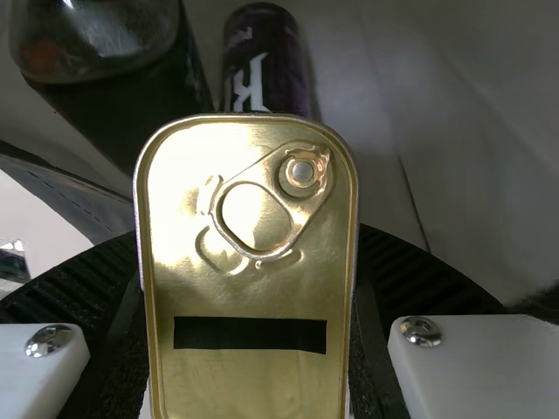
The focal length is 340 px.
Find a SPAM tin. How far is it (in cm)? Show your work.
Position in the image: (253, 288)
Endpoints: (141, 266), (354, 266)
Size in pixels = 354 - 141 = 213 px
Actual size ≈ 5.3 cm
Distance from the camera = focal length * actual size / size in pixels = 340 * 5.3 / 213 = 8.5 cm
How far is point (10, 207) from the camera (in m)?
0.233
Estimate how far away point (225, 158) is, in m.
0.082
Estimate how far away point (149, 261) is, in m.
0.084
